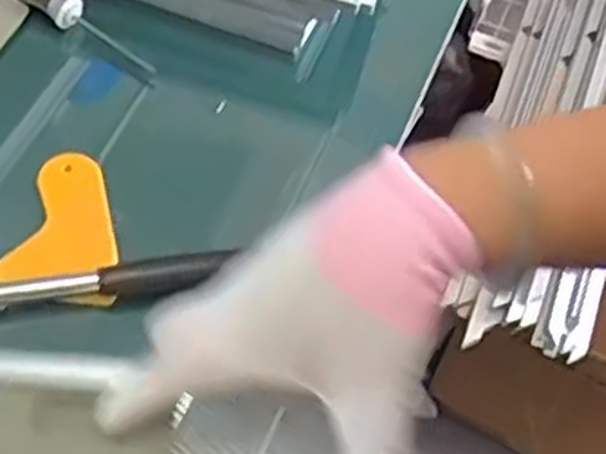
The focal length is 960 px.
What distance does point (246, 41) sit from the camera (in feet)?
2.218

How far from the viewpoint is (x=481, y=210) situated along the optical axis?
1.323 feet

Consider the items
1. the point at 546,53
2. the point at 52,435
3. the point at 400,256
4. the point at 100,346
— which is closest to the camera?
the point at 400,256

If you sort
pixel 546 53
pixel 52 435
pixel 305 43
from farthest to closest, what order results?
1. pixel 546 53
2. pixel 305 43
3. pixel 52 435

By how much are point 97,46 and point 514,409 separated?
0.577 m

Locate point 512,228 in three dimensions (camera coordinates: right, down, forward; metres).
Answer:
(0.088, 0.001, 0.406)

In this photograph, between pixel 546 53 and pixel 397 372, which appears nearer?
pixel 397 372

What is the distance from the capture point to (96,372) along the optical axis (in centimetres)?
44.2

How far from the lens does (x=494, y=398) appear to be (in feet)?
3.275

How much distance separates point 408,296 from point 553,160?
8.3 cm

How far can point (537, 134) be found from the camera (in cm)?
39.8

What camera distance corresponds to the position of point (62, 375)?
0.441 metres

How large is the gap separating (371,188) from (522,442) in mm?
721

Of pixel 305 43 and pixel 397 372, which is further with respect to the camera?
pixel 305 43

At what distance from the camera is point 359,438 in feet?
1.261

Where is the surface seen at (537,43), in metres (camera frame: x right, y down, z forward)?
(0.231, -0.181, 0.944)

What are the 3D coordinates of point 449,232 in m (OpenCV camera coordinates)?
(0.057, 0.002, 0.379)

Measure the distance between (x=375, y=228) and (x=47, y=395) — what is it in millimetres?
172

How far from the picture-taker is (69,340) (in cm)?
53.9

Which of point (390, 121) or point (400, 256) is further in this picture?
point (390, 121)

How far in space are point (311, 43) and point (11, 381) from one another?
32.1 centimetres

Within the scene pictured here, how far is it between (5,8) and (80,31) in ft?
0.172

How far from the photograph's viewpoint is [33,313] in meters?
0.536
